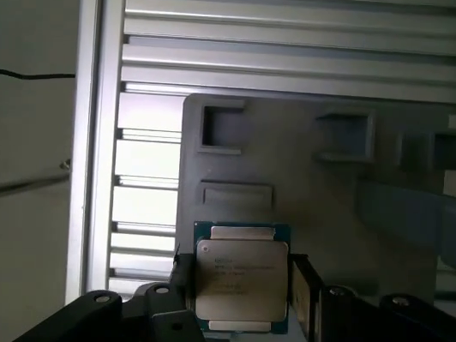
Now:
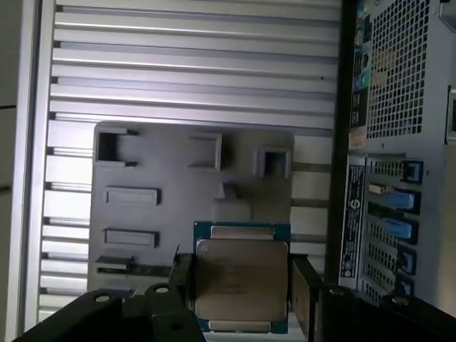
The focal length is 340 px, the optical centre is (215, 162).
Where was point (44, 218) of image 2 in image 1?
[112, 223]
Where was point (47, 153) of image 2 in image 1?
[117, 137]
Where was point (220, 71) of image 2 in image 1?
[349, 29]
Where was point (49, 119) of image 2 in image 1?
[119, 92]
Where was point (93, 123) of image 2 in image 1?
[181, 97]
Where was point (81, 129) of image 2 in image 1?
[163, 104]
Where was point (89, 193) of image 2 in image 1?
[175, 190]
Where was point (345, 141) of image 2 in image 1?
out of view
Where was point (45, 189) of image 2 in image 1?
[114, 184]
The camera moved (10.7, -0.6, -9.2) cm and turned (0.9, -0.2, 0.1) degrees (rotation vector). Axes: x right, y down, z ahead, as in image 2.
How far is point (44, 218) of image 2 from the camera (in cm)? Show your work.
Same point in image 1: (112, 223)
Lens distortion: small
Corrected for the turn = (112, 223) rotated by (-0.9, 0.2, -0.1) degrees = (113, 229)
Parallax in x = 113 - 44 = 69 px
Pixels from centre = 113 - 215 = -102 px
Depth = (focal length × move right - pixels from centre × move ahead) / parallax = (340 × 10.7 - (-102) × (-9.2)) / 69 = (3638 - 938.4) / 69 = 2699.6 / 69 = 39.1 cm
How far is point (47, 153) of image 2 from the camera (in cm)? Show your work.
Same point in image 1: (117, 137)
Lens distortion: small
Corrected for the turn = (117, 137) rotated by (-0.9, 0.2, -0.1) degrees = (118, 143)
Parallax in x = 118 - 47 = 71 px
Pixels from centre = 118 - 215 = -97 px
Depth = (focal length × move right - pixels from centre × move ahead) / parallax = (340 × 10.7 - (-97) × (-9.2)) / 71 = (3638 - 892.4) / 71 = 2745.6 / 71 = 38.7 cm
